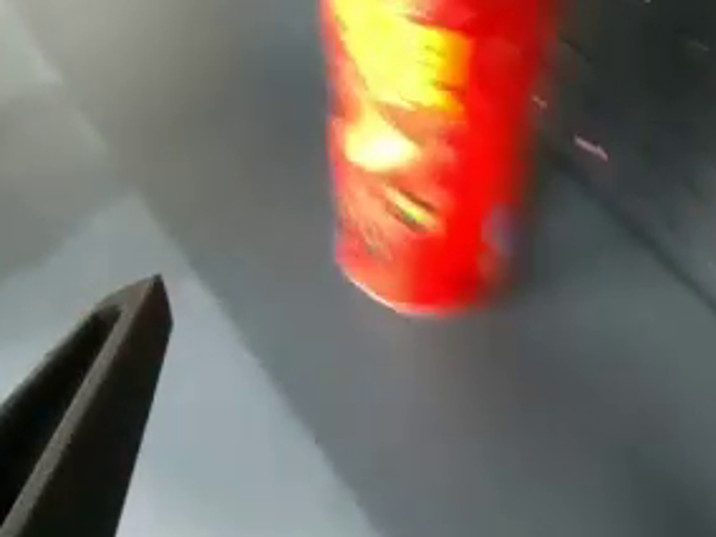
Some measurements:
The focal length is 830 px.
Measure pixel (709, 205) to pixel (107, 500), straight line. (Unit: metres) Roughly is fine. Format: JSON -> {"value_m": 0.25}
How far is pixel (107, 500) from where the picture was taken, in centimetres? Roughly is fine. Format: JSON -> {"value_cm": 10}
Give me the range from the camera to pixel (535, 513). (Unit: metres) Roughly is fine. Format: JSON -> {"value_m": 0.28}
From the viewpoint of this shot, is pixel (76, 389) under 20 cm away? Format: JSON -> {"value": true}
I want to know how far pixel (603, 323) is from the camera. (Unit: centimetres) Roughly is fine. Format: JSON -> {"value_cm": 32}
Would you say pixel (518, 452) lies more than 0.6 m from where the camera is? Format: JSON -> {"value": false}
